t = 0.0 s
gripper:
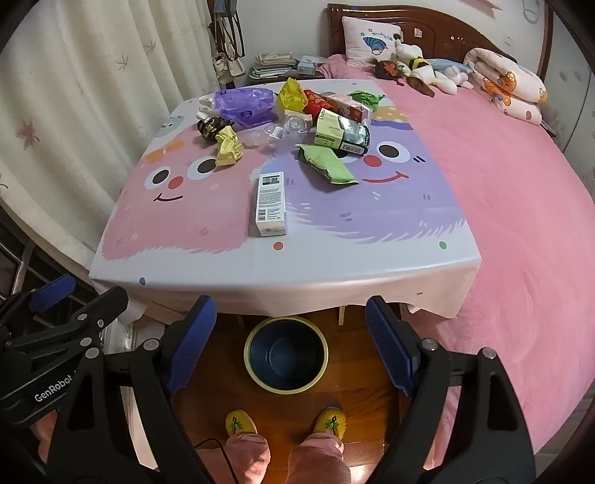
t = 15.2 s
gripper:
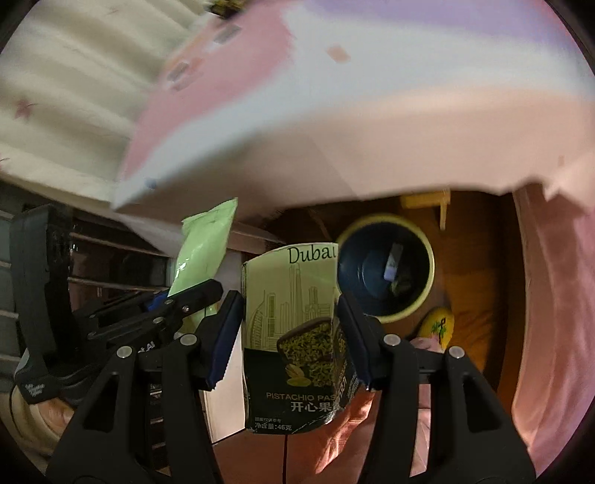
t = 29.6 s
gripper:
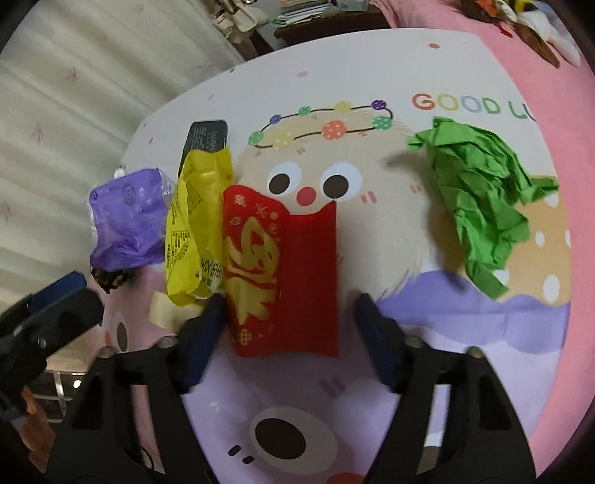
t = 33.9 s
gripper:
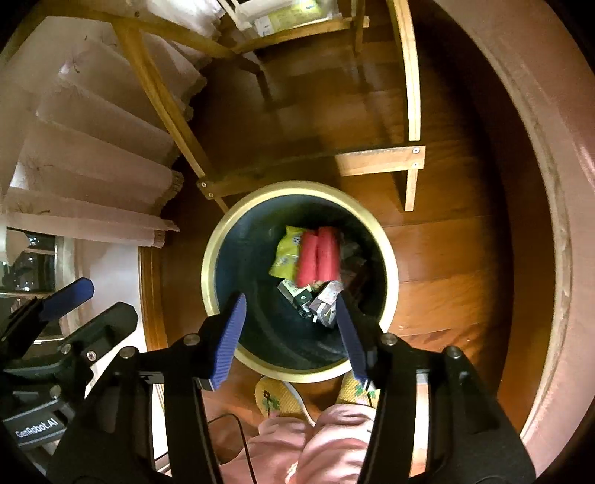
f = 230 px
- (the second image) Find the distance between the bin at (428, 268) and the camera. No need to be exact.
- The distance between the lens and the bin at (428, 268) is 41 centimetres.
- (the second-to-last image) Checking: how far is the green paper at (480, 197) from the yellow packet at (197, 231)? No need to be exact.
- Taking depth into account, the green paper at (480, 197) and the yellow packet at (197, 231) are 14 centimetres apart.
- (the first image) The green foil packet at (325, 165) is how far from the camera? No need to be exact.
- The camera is separated from the green foil packet at (325, 165) by 33 centimetres.
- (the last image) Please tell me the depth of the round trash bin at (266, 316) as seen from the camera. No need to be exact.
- Looking through the camera, the round trash bin at (266, 316) is about 37 centimetres away.
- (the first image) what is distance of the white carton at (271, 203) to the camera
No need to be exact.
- The image puts the white carton at (271, 203) at a depth of 30 centimetres.
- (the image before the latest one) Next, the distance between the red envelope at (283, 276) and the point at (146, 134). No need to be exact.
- The distance separating the red envelope at (283, 276) and the point at (146, 134) is roughly 42 centimetres.
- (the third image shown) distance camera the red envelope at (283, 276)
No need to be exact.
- Seen from the camera, the red envelope at (283, 276) lies at a depth of 14 centimetres.
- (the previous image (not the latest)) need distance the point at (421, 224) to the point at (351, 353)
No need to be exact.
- A string stretched from the point at (421, 224) to the point at (351, 353) would measure 8 centimetres.
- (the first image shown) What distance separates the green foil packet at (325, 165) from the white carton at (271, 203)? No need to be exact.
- The actual distance between the green foil packet at (325, 165) and the white carton at (271, 203) is close to 10 centimetres.
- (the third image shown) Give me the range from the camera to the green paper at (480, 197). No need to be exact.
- The camera sees the green paper at (480, 197) at a depth of 8 centimetres.
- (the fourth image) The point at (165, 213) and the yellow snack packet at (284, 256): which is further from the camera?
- Measured from the camera, the farther of the point at (165, 213) and the yellow snack packet at (284, 256) is the point at (165, 213).
